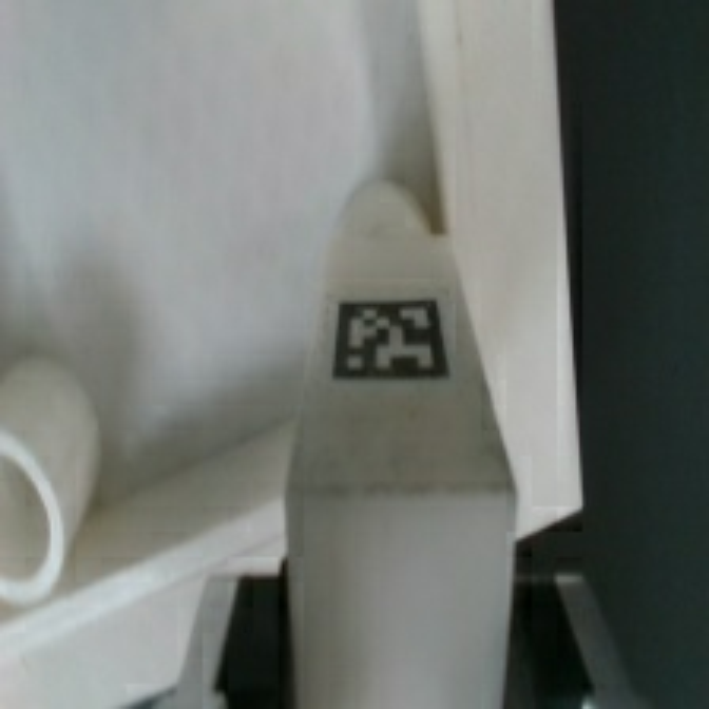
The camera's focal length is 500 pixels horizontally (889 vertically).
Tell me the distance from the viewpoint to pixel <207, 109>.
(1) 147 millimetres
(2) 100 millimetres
1
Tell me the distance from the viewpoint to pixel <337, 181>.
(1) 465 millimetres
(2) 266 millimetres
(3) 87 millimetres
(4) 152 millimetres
4
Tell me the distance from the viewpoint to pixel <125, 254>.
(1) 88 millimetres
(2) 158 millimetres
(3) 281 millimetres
2
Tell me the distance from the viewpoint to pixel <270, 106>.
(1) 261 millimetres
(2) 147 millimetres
2
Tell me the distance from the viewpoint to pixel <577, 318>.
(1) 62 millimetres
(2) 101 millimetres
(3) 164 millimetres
3
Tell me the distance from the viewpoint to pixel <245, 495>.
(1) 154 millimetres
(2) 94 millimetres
1
